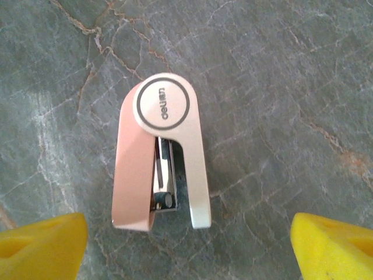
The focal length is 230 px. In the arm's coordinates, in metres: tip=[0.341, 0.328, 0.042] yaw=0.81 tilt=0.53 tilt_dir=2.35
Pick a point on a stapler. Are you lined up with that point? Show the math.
Stapler: at (166, 116)
Where the gripper would land: (189, 223)
Offset right in the picture: about -0.010 m
Offset up in the picture: about 0.043 m
Picture right, in the arm's axes = (cos(yaw), sin(yaw)) = (cos(0.81), sin(0.81)) = (0.689, 0.724)
Picture up, in the arm's axes = (-sin(yaw), cos(yaw)) = (-0.724, 0.689)
Move = offset right * picture right + offset up * picture up = -0.010 * (0.689, 0.724) + 0.043 * (-0.724, 0.689) = (-0.038, 0.022) m
Target = tip + move = (0.341, 0.328) + (-0.038, 0.022) = (0.303, 0.350) m
Distance to move = sqrt((-0.038)^2 + 0.022^2) = 0.044 m
Lined up (within 0.02 m)? 0.044 >= 0.02, so no
